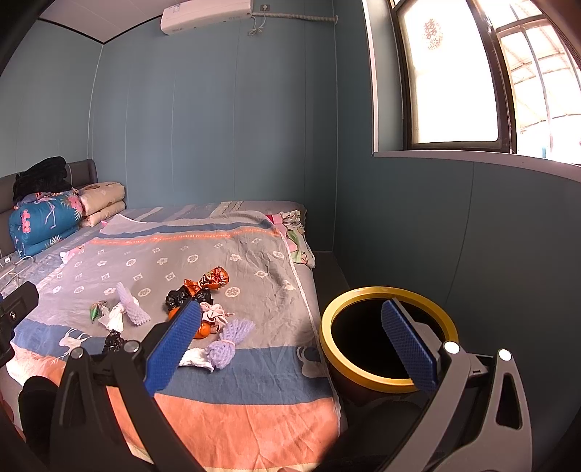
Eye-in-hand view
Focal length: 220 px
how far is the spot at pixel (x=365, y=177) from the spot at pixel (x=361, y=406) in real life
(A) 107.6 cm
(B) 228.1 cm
A

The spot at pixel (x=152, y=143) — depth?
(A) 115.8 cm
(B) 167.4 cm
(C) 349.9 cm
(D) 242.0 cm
B

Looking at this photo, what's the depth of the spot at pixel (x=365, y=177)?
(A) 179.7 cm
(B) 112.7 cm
B

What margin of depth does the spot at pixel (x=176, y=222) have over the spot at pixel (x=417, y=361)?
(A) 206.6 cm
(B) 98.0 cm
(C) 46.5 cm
B

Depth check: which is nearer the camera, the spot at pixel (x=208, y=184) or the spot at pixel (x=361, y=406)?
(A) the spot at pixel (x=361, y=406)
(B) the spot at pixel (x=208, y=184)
A

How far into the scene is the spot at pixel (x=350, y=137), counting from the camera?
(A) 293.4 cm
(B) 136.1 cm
B

